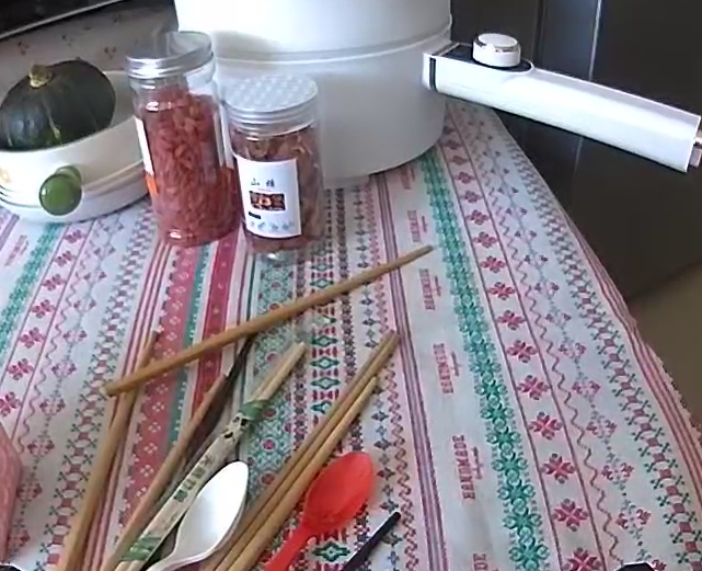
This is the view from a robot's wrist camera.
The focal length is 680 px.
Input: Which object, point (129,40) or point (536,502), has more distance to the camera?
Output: point (129,40)
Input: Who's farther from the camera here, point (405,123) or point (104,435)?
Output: point (405,123)
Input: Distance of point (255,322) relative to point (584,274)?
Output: 225 millimeters
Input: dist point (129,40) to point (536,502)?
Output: 626 millimeters
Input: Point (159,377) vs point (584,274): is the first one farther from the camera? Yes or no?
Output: no
